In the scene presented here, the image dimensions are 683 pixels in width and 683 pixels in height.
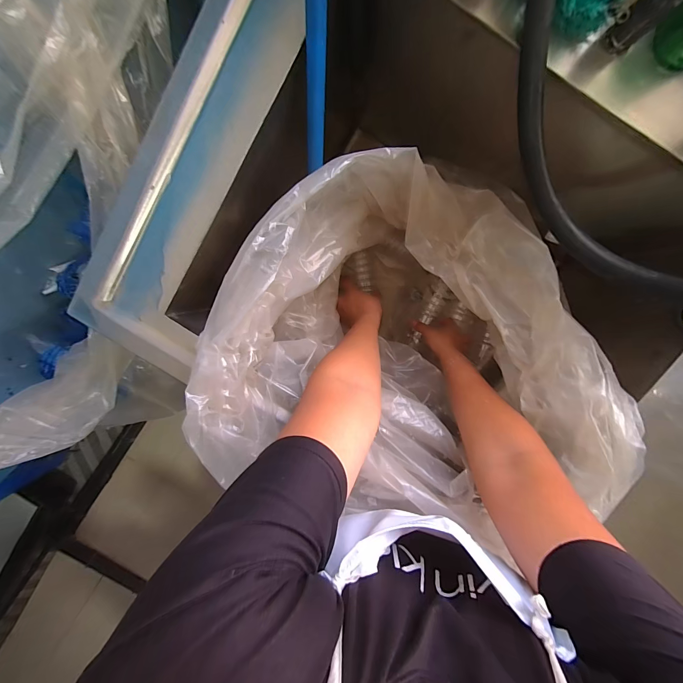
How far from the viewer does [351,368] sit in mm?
365

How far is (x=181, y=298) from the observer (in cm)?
36.8

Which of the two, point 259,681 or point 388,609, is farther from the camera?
point 388,609

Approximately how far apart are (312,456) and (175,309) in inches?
9.90

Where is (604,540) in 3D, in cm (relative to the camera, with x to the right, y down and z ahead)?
(20.2, 15.3, 23.9)

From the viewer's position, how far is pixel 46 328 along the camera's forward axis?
0.61m

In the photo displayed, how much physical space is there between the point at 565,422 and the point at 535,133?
1.069 feet

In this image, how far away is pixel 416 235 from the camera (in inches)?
18.50

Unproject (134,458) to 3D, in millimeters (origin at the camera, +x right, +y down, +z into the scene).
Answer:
(-966, 545, 1450)

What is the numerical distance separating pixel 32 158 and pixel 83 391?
337mm

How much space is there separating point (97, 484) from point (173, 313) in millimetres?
1599

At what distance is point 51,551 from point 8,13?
209.5cm

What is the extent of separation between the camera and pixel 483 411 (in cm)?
39.8

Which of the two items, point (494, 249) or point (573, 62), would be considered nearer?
point (573, 62)

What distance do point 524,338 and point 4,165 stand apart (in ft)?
2.05

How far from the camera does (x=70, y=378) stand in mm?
499

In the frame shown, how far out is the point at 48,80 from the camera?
316 mm

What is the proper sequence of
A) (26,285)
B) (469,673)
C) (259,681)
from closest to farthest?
(259,681)
(469,673)
(26,285)

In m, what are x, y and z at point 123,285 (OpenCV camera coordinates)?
(-0.253, -0.066, 0.362)

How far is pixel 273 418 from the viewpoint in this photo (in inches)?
14.77

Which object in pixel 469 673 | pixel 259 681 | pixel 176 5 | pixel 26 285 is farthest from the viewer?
pixel 26 285

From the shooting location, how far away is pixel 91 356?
49.8cm
